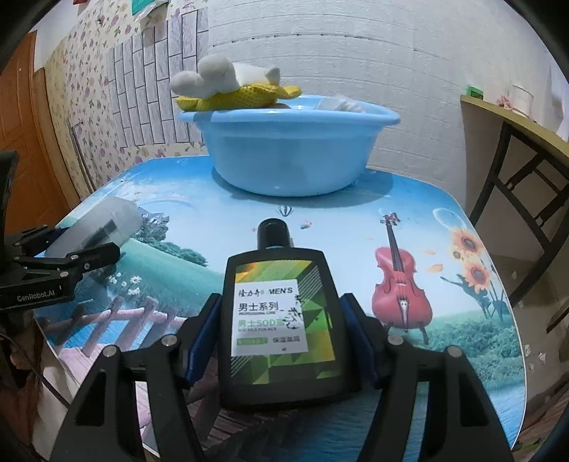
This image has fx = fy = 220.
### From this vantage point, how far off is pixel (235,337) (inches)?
3.4 inches

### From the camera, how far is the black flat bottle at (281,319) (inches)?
3.7 inches

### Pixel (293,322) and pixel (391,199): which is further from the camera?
pixel (391,199)

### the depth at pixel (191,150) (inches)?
32.5 inches

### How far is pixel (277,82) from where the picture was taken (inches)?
5.7 inches

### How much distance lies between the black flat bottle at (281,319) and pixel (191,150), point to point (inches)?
36.5 inches

